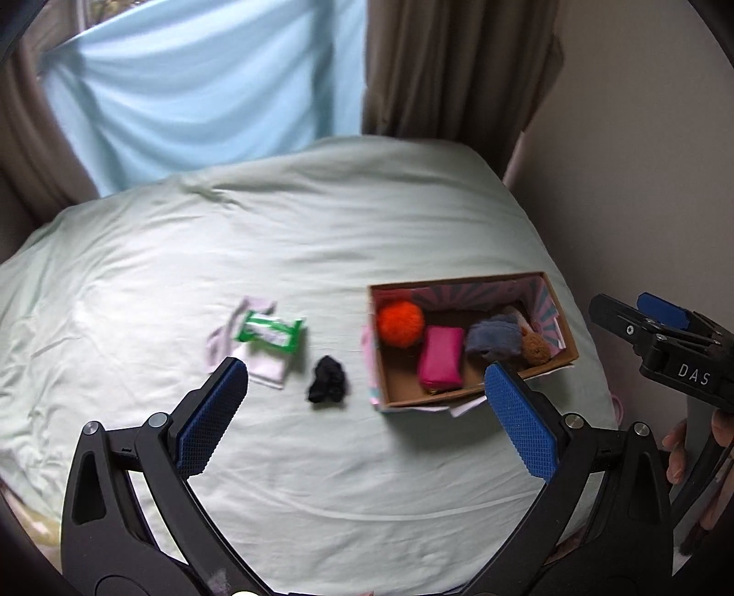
Tap the orange pompom on its right side, camera view. Does the orange pompom end up closer or farther, relative to the green packet @ (269, 333)?
closer
Would denying that the green packet @ (269, 333) is to the left of the pink pouch be a mistake?
yes
